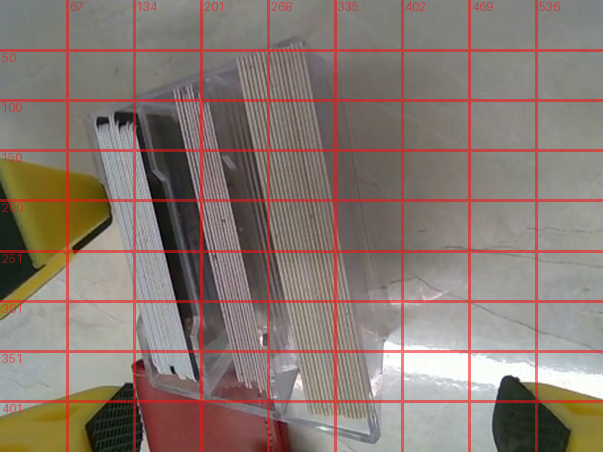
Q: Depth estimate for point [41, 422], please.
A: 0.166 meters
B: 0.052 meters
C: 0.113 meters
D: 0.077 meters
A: D: 0.077 meters
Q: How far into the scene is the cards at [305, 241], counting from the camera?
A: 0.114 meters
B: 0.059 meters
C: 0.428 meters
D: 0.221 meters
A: A: 0.114 meters
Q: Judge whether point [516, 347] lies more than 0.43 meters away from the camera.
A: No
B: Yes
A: A: No
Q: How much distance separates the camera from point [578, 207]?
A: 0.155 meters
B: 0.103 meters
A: A: 0.155 meters
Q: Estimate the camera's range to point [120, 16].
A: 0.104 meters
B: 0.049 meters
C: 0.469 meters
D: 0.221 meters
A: D: 0.221 meters
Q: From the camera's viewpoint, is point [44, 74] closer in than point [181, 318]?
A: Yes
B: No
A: B: No
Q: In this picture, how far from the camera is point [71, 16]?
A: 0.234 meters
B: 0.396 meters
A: A: 0.234 meters
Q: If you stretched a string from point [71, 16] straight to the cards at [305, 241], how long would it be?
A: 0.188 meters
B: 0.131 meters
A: A: 0.188 meters
